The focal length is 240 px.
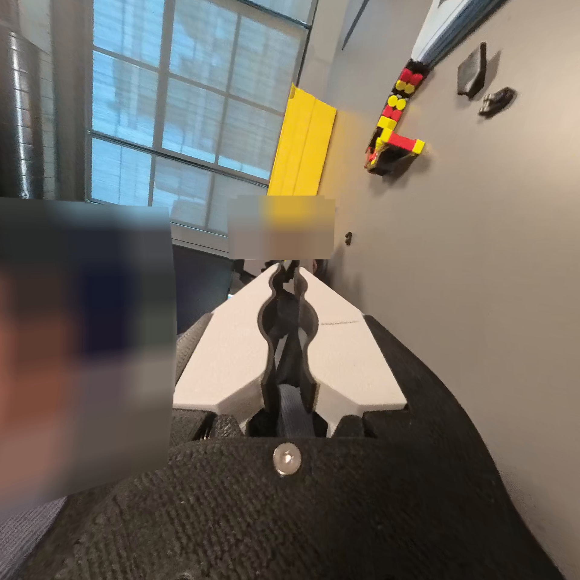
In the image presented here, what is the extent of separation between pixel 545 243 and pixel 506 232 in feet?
0.06

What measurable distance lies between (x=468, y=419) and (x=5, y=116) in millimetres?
3138

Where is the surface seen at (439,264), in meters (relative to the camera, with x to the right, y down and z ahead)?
(0.084, -0.014, 0.136)

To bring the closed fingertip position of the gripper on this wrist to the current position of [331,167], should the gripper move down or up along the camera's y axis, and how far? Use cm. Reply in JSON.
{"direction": "up", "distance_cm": 20.9}

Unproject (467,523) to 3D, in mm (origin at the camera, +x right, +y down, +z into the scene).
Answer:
(31, 40, 42)

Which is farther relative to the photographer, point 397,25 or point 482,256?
point 397,25

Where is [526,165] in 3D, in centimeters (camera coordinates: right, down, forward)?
(9.9, -5.2, 10.2)

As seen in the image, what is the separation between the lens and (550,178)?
92mm

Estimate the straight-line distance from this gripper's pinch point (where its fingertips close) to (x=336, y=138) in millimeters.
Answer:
424

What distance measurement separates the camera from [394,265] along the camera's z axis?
0.586 feet

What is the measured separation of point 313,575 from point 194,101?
3.45 meters

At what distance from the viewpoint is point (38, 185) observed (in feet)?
6.96

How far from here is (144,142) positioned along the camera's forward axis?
2697mm

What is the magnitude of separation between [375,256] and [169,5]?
11.979 ft

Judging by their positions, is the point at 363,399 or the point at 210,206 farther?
the point at 210,206

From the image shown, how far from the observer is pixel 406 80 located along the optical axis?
199 millimetres

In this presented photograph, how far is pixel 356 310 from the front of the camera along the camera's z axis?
9.8 centimetres

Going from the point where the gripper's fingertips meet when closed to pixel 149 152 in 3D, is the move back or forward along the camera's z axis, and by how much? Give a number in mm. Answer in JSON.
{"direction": "forward", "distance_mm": 2579}

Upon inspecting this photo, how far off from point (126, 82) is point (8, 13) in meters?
0.96

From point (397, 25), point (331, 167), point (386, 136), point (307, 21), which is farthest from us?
point (307, 21)

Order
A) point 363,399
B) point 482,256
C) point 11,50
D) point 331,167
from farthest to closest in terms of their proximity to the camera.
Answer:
point 11,50 > point 331,167 > point 482,256 > point 363,399

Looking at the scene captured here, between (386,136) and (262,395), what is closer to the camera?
(262,395)

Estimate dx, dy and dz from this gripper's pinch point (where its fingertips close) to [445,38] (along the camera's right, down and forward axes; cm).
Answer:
(10.7, -15.9, 1.4)

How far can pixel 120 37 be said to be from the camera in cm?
238.3

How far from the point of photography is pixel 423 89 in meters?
0.20

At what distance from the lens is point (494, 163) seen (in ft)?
0.38

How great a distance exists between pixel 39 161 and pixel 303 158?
2.77 m
